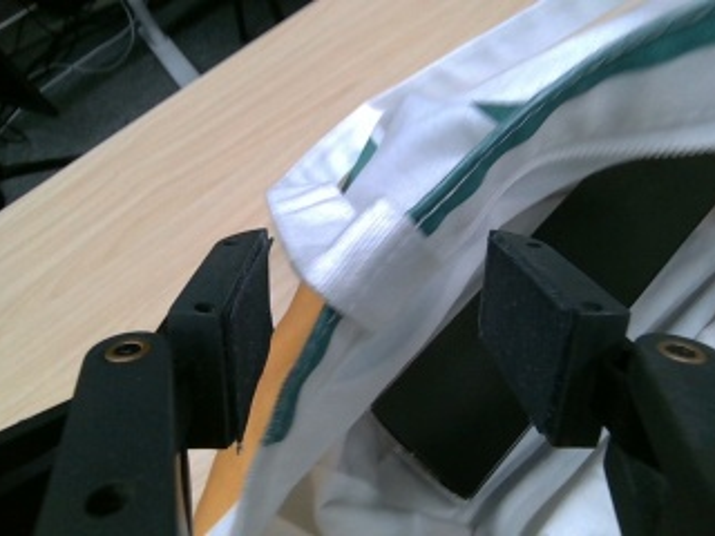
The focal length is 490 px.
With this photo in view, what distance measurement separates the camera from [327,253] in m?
0.10

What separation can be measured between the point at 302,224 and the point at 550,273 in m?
0.05

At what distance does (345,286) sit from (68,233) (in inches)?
13.05

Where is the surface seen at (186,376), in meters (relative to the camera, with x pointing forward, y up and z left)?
(0.078, -0.018, 0.028)

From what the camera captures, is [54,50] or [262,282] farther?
[54,50]

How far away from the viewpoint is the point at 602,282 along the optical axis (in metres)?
0.20

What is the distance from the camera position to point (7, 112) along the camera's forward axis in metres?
1.51

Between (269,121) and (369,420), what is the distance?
0.24m

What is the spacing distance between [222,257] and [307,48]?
13.78 inches

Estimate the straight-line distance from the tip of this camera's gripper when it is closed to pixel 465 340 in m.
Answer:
0.10

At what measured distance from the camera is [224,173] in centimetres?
34.7

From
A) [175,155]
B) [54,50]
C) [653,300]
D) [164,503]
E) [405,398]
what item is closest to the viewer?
[164,503]

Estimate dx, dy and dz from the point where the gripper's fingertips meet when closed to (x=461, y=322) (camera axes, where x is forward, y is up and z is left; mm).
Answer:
(87, -20, -35)

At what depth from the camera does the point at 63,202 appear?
14.47 inches

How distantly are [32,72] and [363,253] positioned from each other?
81.03 inches

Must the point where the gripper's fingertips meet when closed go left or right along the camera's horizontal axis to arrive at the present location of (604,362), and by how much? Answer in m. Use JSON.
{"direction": "right", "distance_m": 0.031}

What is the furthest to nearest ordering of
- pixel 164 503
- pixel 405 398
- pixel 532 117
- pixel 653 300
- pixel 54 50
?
pixel 54 50 → pixel 653 300 → pixel 405 398 → pixel 532 117 → pixel 164 503

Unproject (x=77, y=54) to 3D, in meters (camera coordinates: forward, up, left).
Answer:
(1.654, 0.743, 0.977)

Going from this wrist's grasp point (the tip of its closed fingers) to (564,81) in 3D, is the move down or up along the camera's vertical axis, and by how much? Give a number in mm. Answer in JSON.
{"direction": "up", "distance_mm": 40}

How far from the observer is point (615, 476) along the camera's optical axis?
74 millimetres

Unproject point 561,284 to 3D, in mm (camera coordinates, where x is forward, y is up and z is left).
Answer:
(83, -3, -34)

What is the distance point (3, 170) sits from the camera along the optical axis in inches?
55.17

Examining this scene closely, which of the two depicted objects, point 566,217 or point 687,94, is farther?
point 566,217

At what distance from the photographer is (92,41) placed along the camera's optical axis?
1.67 metres

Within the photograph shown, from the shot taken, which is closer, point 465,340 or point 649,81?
point 649,81

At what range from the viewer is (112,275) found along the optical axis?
32.3 cm
